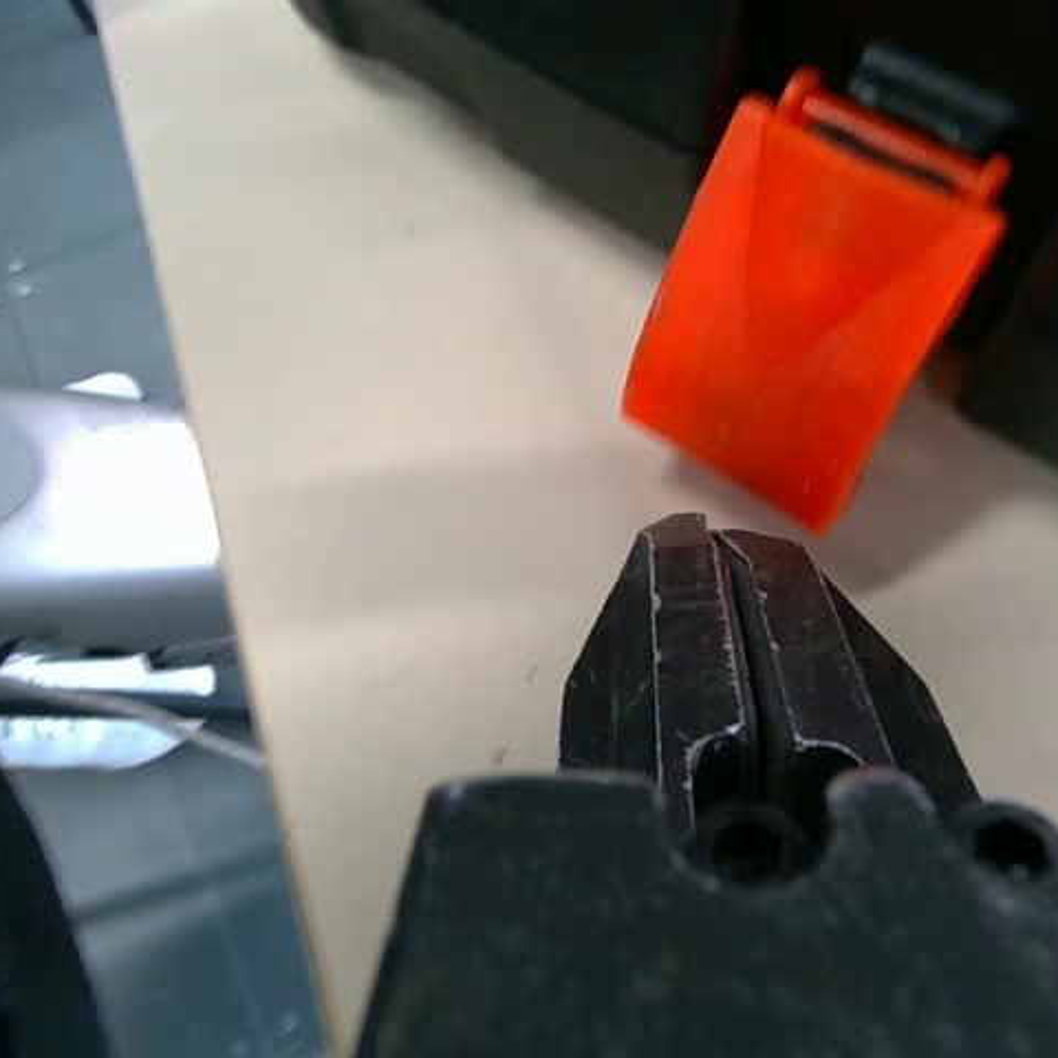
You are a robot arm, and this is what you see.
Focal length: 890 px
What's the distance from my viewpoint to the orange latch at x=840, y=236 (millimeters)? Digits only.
89
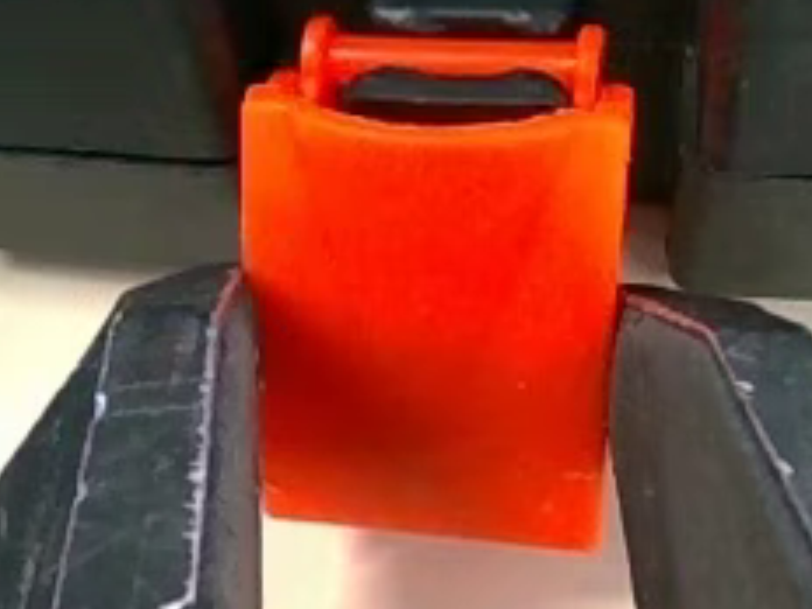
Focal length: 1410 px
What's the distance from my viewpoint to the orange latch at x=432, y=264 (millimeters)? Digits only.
101
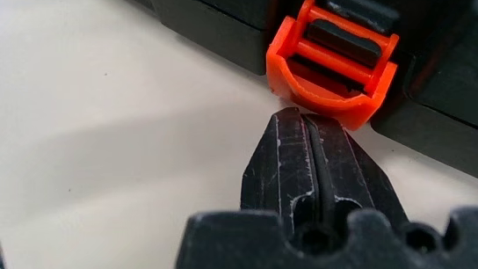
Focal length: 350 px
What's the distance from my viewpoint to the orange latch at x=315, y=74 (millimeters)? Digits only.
89
